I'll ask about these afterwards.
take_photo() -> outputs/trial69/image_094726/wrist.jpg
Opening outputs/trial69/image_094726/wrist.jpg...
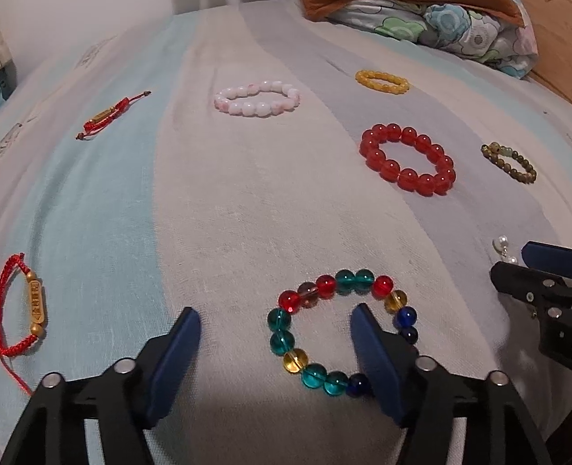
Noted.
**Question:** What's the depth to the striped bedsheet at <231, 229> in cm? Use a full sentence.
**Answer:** The striped bedsheet at <231, 229> has a depth from the camera of 14 centimetres.

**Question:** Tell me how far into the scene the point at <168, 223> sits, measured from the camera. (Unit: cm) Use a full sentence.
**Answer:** The camera is separated from the point at <168, 223> by 14 centimetres.

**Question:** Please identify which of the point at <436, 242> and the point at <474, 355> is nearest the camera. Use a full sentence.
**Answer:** Depth-wise, of the point at <436, 242> and the point at <474, 355>, the nearer is the point at <474, 355>.

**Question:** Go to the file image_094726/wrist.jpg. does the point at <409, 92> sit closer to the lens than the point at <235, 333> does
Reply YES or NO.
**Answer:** NO.

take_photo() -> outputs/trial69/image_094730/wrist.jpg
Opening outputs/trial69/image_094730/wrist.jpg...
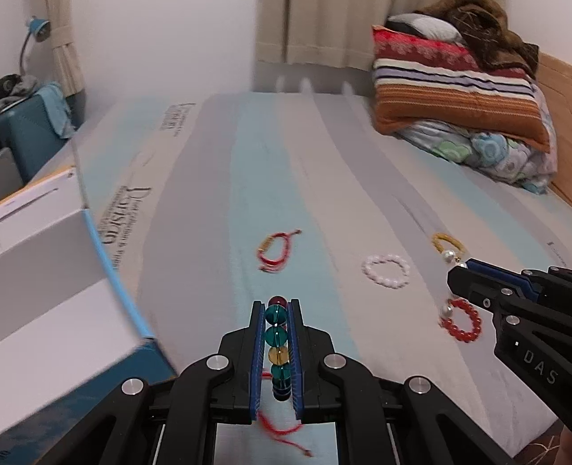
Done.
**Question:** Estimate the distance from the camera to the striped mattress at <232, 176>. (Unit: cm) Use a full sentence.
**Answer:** The distance between the lens and the striped mattress at <232, 176> is 60 centimetres.

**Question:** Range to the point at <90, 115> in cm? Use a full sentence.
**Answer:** In camera coordinates, the point at <90, 115> has a depth of 100 centimetres.

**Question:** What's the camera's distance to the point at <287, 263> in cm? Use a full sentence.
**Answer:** The distance from the camera to the point at <287, 263> is 39 centimetres.

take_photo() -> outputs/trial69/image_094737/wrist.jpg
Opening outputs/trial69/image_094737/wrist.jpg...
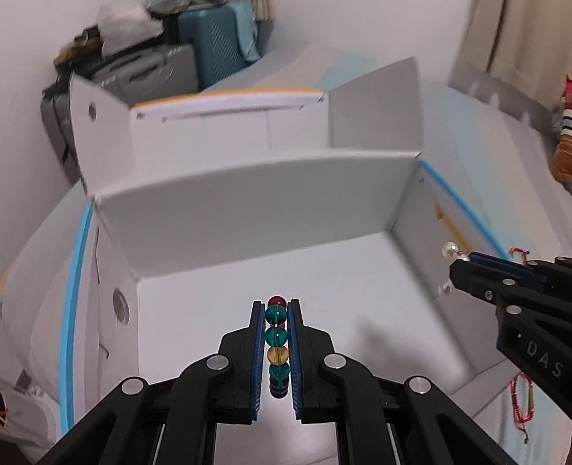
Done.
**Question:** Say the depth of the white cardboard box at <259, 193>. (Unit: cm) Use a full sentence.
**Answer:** The white cardboard box at <259, 193> sits 25 centimetres from the camera.

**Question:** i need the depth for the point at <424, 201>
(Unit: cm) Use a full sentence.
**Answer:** The estimated depth of the point at <424, 201> from the camera is 28 centimetres.

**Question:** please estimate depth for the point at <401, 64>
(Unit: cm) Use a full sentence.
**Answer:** The camera sees the point at <401, 64> at a depth of 27 centimetres.

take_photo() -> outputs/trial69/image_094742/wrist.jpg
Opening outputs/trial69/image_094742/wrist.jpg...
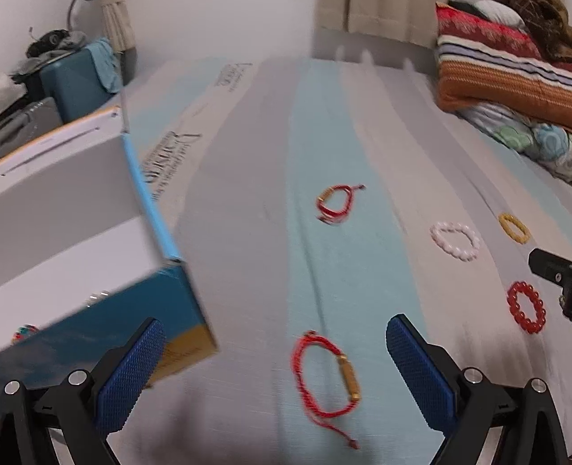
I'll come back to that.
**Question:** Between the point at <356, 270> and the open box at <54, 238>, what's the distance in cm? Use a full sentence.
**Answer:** From the point at <356, 270> to the open box at <54, 238> it is 38 centimetres.

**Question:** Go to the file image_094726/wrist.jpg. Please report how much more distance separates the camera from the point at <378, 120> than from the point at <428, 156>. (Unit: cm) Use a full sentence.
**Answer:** The additional distance from the camera to the point at <378, 120>, beyond the point at <428, 156>, is 3 centimetres.

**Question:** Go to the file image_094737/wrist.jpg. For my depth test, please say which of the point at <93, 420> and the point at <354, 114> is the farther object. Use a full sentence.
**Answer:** Ranking the point at <93, 420> and the point at <354, 114> by depth, the farther comes out as the point at <354, 114>.

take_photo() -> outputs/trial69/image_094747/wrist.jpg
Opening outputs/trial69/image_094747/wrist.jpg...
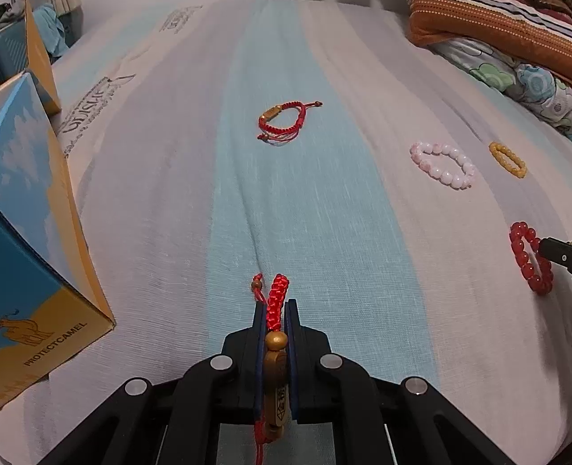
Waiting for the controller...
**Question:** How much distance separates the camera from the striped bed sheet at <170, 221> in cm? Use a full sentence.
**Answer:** Seen from the camera, the striped bed sheet at <170, 221> lies at a depth of 18 centimetres.

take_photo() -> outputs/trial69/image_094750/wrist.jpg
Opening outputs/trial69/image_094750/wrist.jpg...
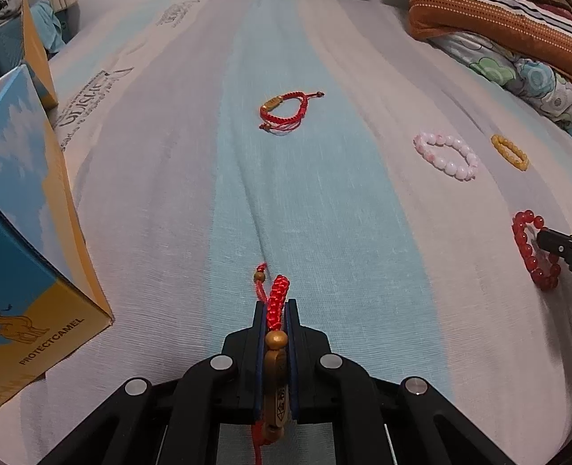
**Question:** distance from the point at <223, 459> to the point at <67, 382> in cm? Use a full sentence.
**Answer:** distance from the point at <223, 459> to the point at <67, 382> is roughly 10 centimetres

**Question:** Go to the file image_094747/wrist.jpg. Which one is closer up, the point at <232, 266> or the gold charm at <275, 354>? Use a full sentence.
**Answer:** From the camera's viewpoint, the closer of the point at <232, 266> and the gold charm at <275, 354> is the gold charm at <275, 354>.

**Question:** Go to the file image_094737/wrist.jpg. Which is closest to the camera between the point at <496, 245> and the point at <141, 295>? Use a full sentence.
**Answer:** Between the point at <496, 245> and the point at <141, 295>, the lens is nearest to the point at <496, 245>.

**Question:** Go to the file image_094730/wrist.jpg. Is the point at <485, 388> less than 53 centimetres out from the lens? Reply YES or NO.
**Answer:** YES.

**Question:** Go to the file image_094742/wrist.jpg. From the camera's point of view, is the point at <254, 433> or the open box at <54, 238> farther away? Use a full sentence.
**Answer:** Looking at the open box at <54, 238> and the point at <254, 433>, the one further back is the open box at <54, 238>.

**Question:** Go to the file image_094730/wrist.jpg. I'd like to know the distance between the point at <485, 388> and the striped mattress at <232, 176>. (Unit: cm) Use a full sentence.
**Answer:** The distance of the point at <485, 388> from the striped mattress at <232, 176> is about 61 centimetres.

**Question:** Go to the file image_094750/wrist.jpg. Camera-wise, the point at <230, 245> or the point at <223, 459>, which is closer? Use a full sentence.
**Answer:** The point at <230, 245> and the point at <223, 459> differ in depth, and the closer of them is the point at <223, 459>.

